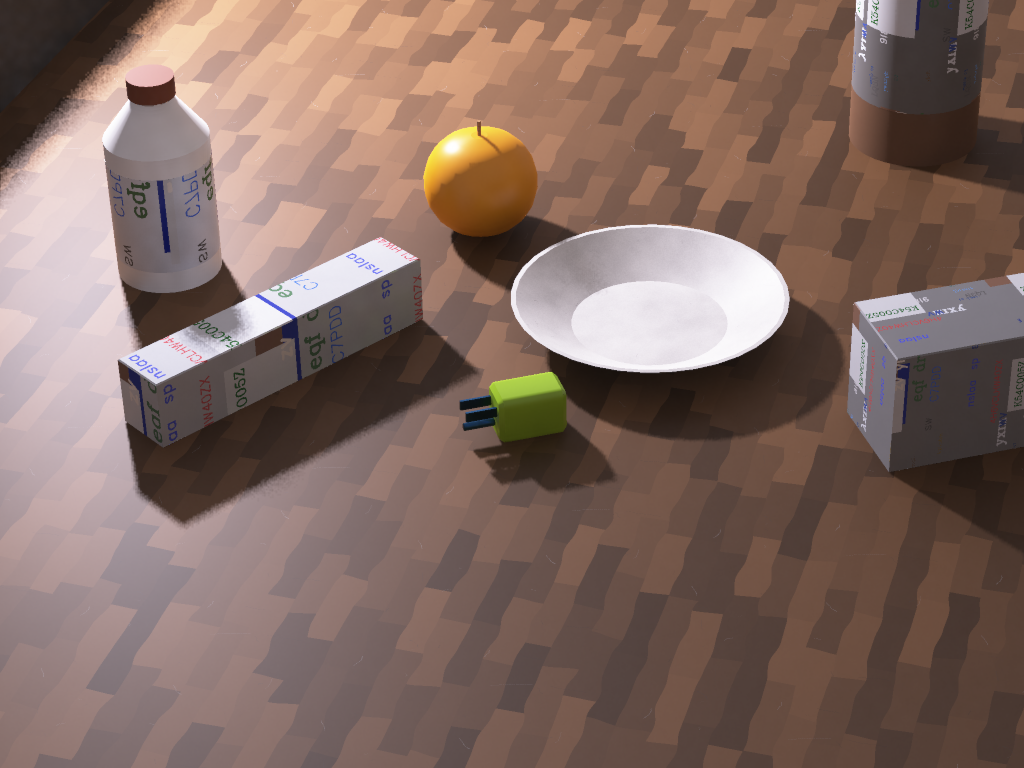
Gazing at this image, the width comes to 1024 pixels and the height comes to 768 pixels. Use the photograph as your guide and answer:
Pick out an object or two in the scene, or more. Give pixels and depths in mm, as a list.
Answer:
- box (270, 341): 1546 mm
- bottle (161, 187): 1622 mm

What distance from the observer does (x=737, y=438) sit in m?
1.519

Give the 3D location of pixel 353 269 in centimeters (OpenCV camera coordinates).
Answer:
(-9.7, -7.0, 159.8)

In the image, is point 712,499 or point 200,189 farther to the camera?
point 200,189

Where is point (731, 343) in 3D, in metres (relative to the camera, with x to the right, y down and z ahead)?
(0.133, -0.025, 1.586)

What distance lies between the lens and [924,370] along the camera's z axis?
145.3 centimetres

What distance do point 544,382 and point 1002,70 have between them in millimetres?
554

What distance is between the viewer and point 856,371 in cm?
151.0

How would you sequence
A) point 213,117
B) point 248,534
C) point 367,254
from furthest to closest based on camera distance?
point 213,117
point 367,254
point 248,534

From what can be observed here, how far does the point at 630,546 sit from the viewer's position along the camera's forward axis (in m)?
1.435

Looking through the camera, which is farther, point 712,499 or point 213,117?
point 213,117

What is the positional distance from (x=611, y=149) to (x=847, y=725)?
0.608 m

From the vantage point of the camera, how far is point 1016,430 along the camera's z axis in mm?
1496

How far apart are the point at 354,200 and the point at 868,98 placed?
1.164ft

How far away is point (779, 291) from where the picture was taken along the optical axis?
1609mm

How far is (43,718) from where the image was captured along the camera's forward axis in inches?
52.24

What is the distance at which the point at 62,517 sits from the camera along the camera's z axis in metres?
1.468

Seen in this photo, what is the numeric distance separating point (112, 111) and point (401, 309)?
0.368 metres
